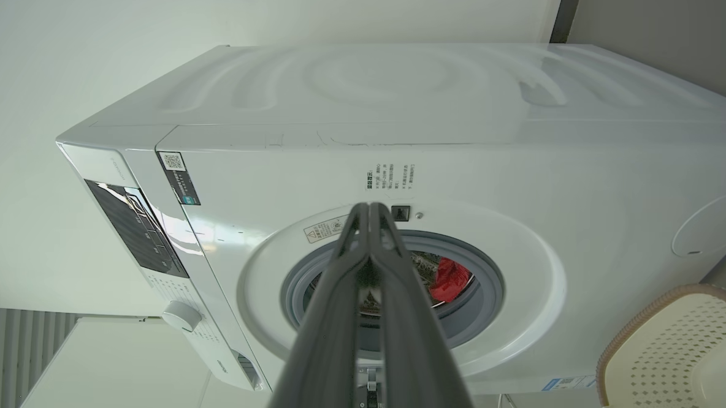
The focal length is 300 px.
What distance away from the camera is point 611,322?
0.482 metres

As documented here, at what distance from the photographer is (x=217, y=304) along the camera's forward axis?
1.501 ft

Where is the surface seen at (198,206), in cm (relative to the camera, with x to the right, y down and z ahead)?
(-18.2, 0.2, 33.6)

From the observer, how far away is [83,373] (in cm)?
131.6

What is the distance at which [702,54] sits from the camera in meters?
0.428

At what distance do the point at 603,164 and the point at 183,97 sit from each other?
1.620 ft

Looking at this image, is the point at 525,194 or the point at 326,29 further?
the point at 326,29

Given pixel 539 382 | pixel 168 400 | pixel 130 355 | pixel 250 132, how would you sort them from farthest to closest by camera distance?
pixel 130 355
pixel 168 400
pixel 539 382
pixel 250 132

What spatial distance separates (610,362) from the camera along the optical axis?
1.538ft

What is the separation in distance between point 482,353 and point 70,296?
6.020ft

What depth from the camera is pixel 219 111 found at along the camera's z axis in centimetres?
35.2

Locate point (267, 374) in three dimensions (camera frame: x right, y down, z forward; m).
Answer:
(-0.186, 0.331, 0.598)

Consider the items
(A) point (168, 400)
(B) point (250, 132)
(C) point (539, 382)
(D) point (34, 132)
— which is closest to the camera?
(B) point (250, 132)

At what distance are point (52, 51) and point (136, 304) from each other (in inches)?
45.82

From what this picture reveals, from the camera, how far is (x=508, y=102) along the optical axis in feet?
1.206

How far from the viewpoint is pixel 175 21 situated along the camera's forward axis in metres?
0.710

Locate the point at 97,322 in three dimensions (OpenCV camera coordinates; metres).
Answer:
(-1.364, 0.610, 1.533)

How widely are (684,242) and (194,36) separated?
3.349 ft

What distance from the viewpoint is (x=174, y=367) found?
4.388 ft

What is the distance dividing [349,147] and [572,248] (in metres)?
0.305

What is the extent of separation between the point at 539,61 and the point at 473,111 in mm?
323

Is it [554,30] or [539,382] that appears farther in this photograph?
[554,30]

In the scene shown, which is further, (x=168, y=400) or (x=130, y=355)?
(x=130, y=355)
